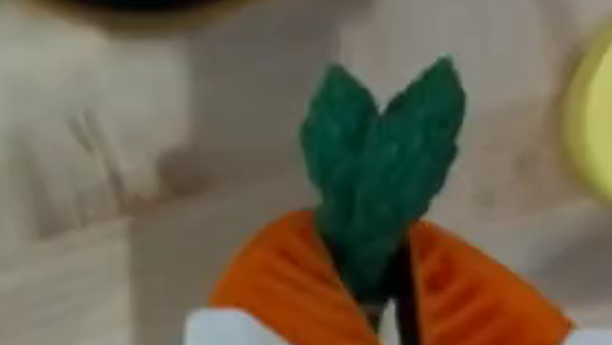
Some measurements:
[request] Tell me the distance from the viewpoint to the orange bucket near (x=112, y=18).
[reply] 23.6 centimeters
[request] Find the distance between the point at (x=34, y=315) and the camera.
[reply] 31.6 centimeters
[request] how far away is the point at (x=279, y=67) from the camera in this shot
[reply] 33.6 centimeters
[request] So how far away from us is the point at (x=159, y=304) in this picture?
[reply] 32.9 centimeters
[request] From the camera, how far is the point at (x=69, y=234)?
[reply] 31.9 centimeters
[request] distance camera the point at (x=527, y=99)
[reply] 36.0 centimeters
